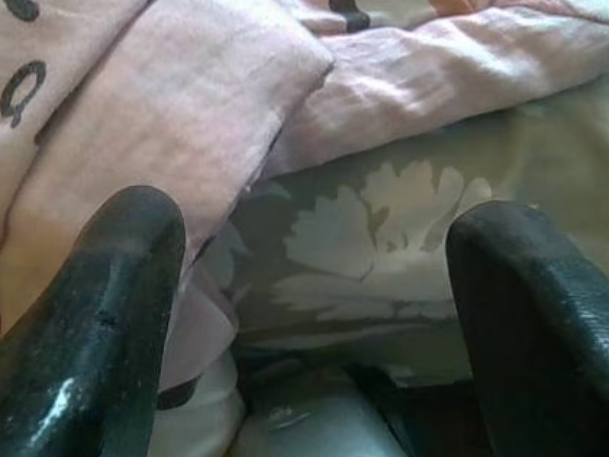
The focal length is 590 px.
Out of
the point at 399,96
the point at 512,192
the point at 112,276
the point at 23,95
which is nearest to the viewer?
the point at 112,276

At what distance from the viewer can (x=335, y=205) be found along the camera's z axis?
23.5cm

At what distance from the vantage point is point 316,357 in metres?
0.292

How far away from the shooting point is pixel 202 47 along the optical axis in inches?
5.11

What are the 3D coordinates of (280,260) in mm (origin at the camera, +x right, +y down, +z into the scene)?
(-10, 13, 238)

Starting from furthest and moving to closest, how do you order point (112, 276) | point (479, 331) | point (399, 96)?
1. point (399, 96)
2. point (479, 331)
3. point (112, 276)

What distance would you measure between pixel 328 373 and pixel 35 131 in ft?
0.674

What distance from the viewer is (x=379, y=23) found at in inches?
8.97

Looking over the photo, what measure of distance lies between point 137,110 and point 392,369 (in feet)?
0.791

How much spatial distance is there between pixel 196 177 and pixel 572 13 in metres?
0.177

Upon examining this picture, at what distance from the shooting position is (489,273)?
0.290ft

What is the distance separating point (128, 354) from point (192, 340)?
147mm

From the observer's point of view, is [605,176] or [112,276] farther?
[605,176]

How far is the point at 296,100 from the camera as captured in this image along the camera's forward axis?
0.450 feet

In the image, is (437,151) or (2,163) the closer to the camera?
(2,163)

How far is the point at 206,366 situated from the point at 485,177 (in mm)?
134

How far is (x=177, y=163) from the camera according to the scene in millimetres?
128

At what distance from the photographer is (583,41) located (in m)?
0.227

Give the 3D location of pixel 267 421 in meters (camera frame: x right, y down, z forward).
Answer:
(-0.017, 0.087, 0.267)

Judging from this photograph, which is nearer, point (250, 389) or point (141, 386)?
point (141, 386)

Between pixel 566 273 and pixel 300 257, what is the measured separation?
0.168 metres

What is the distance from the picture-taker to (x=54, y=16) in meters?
0.123

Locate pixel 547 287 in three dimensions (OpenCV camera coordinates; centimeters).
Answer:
(2.9, 0.7, 7.3)
